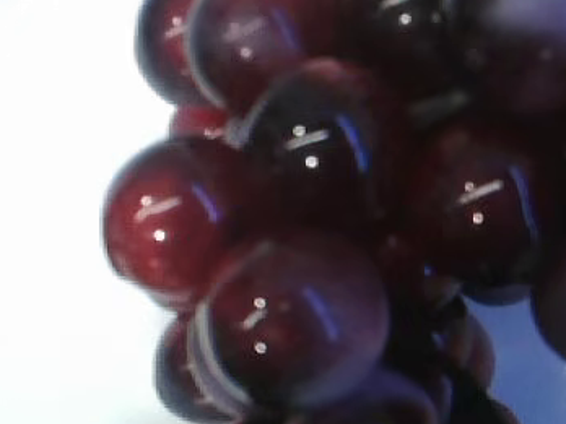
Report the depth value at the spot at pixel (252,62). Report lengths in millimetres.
98 mm
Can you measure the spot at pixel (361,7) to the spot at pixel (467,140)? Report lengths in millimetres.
24 mm
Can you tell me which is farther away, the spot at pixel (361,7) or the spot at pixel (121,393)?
the spot at pixel (121,393)
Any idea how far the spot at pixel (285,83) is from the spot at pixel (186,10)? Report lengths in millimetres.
31 mm
